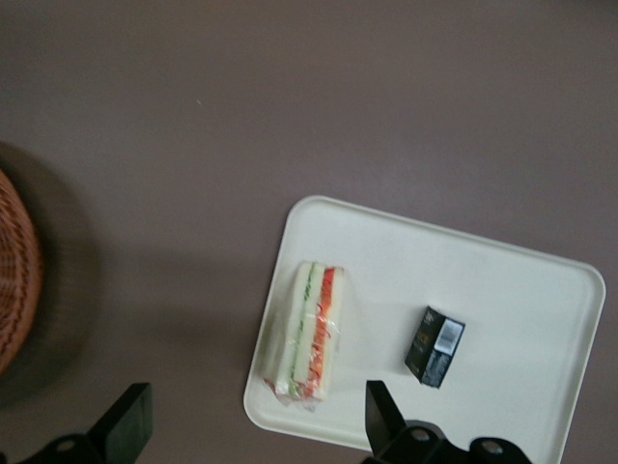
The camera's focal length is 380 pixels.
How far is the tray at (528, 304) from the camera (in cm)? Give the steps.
True size ≈ 38.2 cm
Edges: (266, 305), (579, 385)
Size in the image = √((579 - 266)² + (385 - 305)²) = 323 px
Depth = focal length × true size / size in the image = 380 × 38.2 / 323 = 44.9 cm
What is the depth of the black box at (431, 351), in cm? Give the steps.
True size ≈ 7.0 cm
Edges: (419, 380), (446, 317)
Size in the image = √((446 - 419)² + (380 - 317)²) = 69 px
Depth = focal length × true size / size in the image = 380 × 7.0 / 69 = 38.6 cm
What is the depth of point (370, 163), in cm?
42.0
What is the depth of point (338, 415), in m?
0.428
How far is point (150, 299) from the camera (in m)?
0.411
